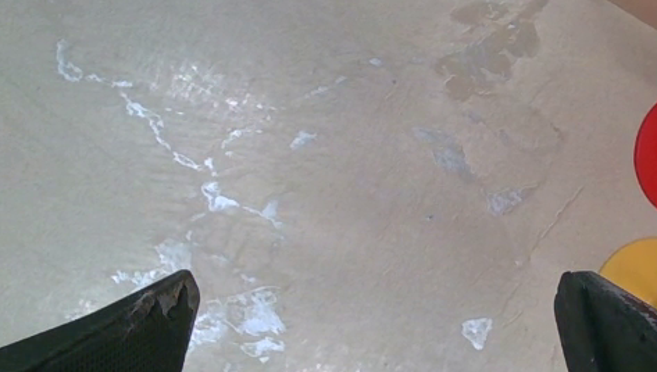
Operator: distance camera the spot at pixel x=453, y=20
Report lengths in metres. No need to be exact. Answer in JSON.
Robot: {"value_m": 0.29}
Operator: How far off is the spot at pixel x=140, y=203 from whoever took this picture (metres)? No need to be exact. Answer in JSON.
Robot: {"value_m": 0.29}
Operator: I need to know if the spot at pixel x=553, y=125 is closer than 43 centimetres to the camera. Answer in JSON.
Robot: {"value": true}
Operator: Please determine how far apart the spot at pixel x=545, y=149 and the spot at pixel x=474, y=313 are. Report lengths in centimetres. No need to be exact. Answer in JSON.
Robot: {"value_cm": 9}
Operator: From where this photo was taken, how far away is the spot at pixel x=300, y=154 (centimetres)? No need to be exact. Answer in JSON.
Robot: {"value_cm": 29}
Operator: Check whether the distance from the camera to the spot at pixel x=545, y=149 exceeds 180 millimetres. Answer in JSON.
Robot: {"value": true}
